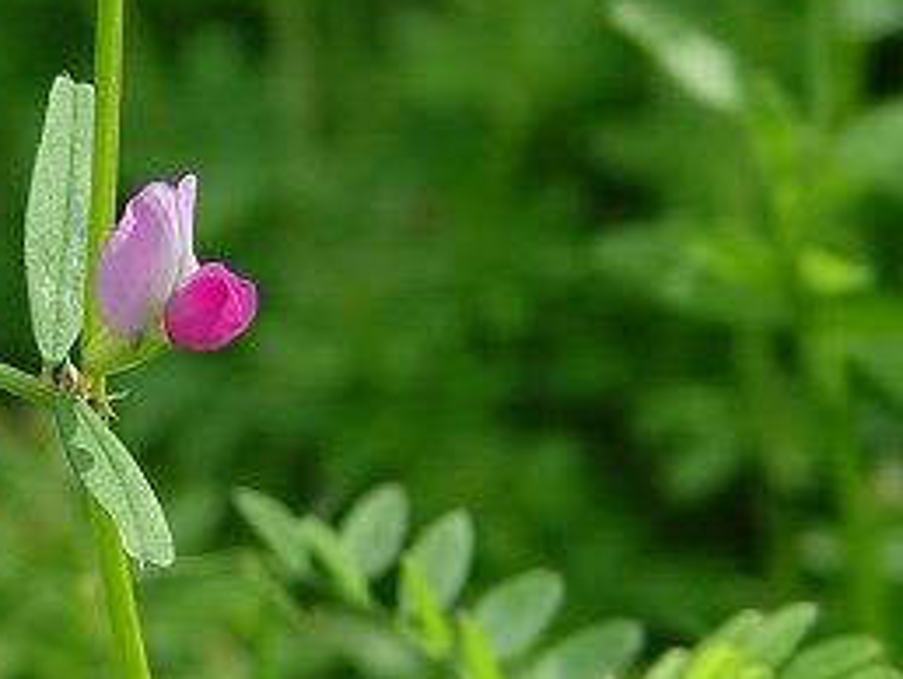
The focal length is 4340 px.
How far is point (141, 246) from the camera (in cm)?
30.7
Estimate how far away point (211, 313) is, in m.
0.308
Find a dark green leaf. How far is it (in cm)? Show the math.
Location: (61, 218)
Endpoints: (50, 362), (68, 78)
Apparent span = √((68 − 50)² + (362 − 78)²) = 285 px
Real span ≈ 2.1 cm
Depth = focal length × real span ÷ apparent span = 4340 × 2.1 ÷ 285 = 32.0 cm
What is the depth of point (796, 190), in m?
0.446
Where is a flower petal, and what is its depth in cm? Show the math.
Location: (141, 264)
Endpoints: (120, 334), (162, 187)
Apparent span = √((162 − 120)² + (334 − 187)²) = 153 px
Real span ≈ 1.1 cm
Depth = focal length × real span ÷ apparent span = 4340 × 1.1 ÷ 153 = 31.2 cm
